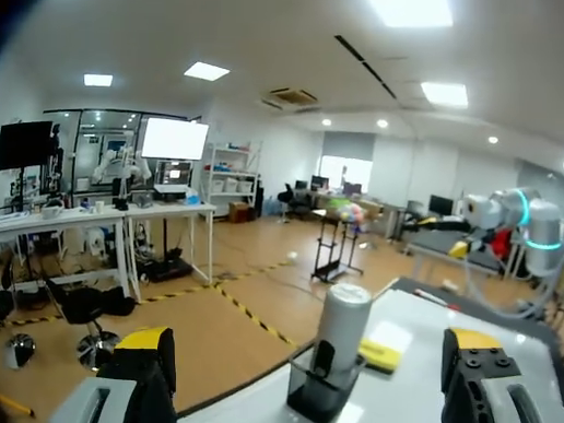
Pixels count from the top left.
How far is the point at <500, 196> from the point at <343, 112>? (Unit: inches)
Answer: approx. 168.8in
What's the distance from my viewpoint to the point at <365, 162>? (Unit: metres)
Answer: approx. 4.997m
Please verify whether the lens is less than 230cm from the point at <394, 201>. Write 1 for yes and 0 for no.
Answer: 0
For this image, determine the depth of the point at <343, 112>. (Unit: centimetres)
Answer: approx. 416.2cm
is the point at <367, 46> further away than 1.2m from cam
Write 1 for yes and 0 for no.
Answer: 1
